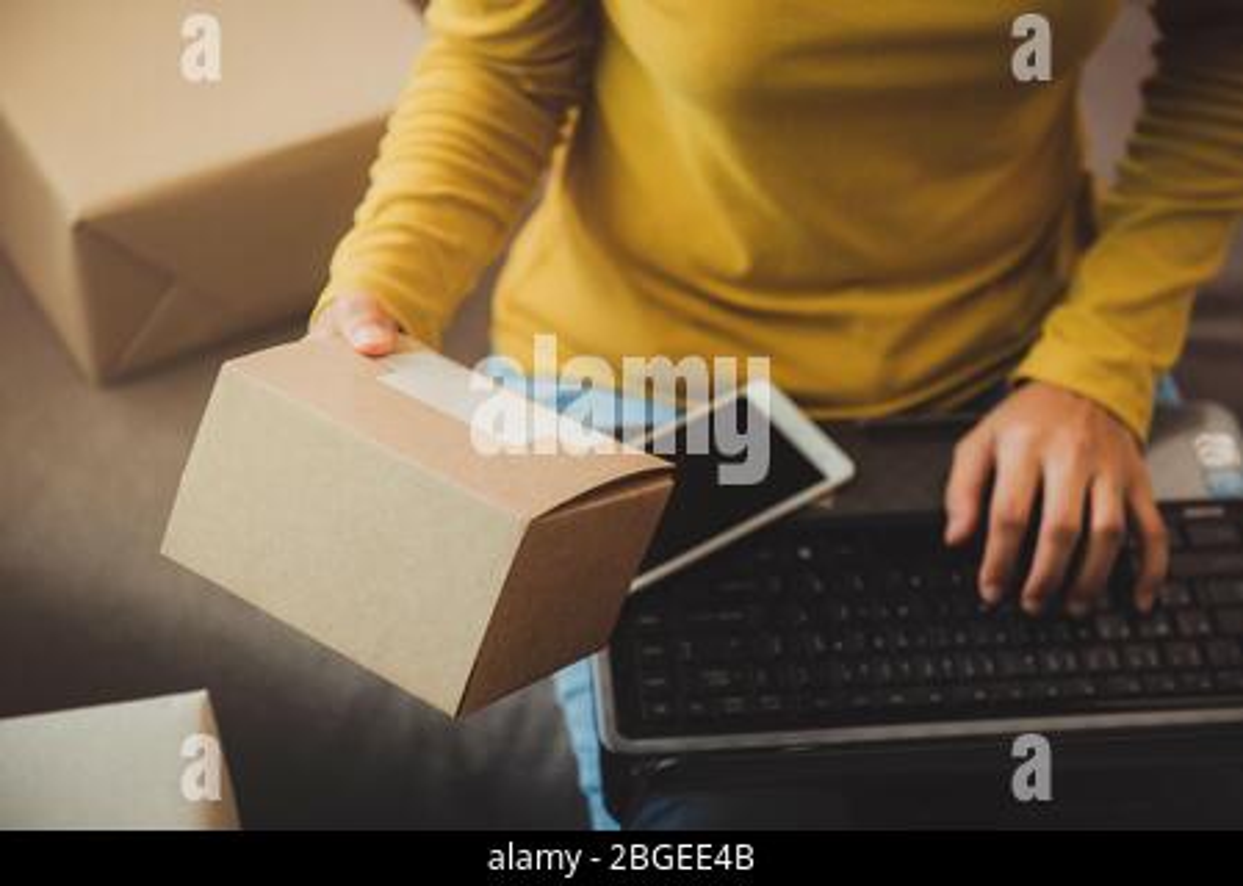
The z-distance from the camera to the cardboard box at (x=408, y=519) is 0.894 metres.
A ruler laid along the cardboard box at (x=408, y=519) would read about 0.181 metres.
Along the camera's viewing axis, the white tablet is 1.158 metres out.
